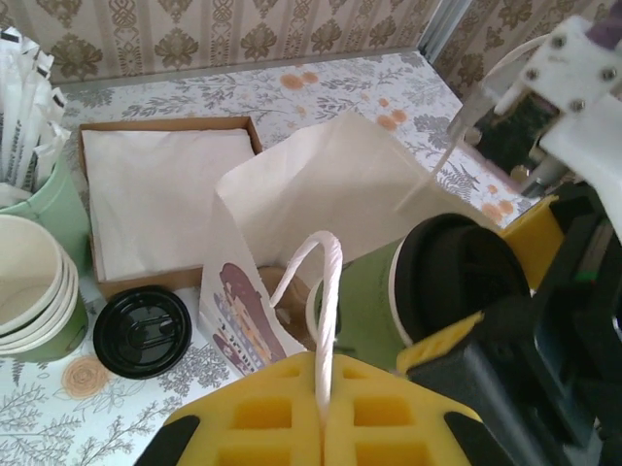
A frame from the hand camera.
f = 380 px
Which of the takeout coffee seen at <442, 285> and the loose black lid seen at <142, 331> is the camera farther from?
loose black lid
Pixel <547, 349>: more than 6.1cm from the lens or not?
yes
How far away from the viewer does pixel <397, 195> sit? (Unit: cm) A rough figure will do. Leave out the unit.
27
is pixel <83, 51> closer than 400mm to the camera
no
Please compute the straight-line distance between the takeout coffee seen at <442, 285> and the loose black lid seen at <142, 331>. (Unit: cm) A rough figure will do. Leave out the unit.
33
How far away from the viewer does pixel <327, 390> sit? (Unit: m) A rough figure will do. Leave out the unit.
0.07
